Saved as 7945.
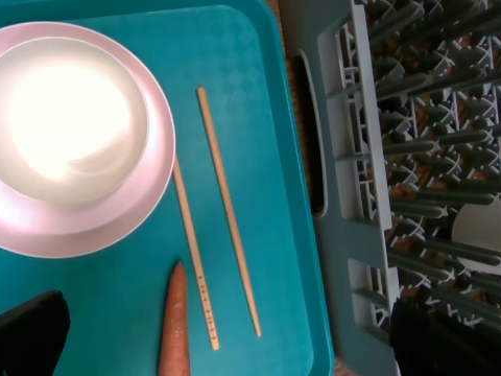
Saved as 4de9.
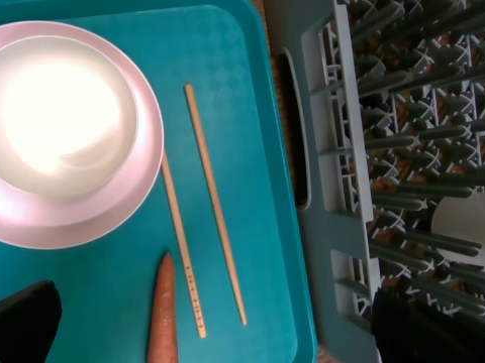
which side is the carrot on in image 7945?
left
